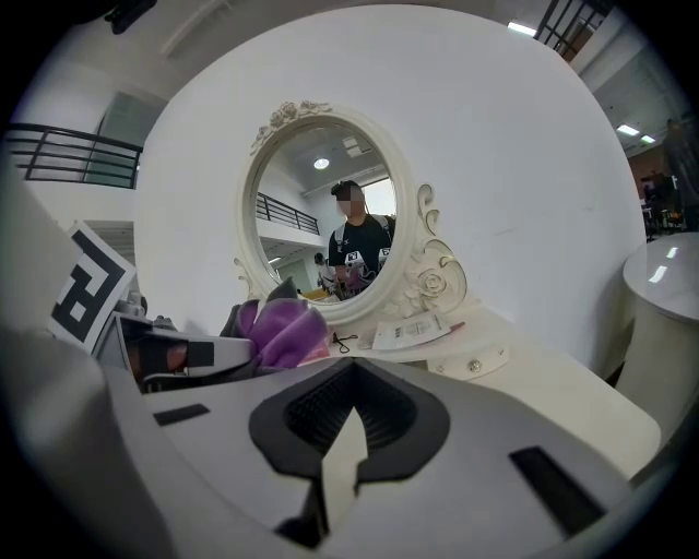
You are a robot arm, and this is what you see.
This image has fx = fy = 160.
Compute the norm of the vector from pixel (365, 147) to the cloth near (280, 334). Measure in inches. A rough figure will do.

Approximately 19 in

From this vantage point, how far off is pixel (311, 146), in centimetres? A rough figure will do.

Approximately 43 cm

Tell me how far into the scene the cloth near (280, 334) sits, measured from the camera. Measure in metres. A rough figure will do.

Approximately 0.15 m

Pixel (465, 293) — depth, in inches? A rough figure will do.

Approximately 14 in

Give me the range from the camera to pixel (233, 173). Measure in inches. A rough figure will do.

Approximately 18 in

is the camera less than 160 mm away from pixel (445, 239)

Nope

